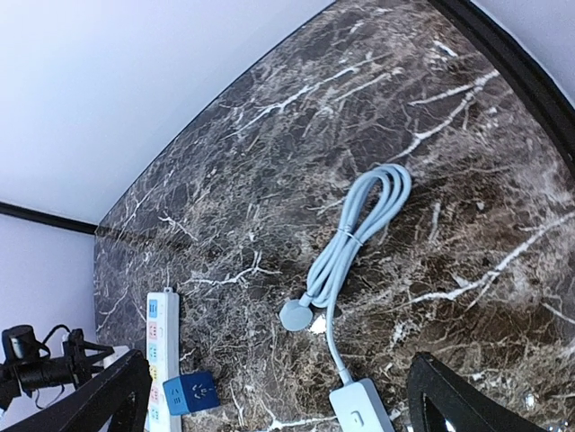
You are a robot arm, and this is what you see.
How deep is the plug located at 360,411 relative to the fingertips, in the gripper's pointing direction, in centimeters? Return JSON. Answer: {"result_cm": 8.7}
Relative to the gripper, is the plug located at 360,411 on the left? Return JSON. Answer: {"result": false}
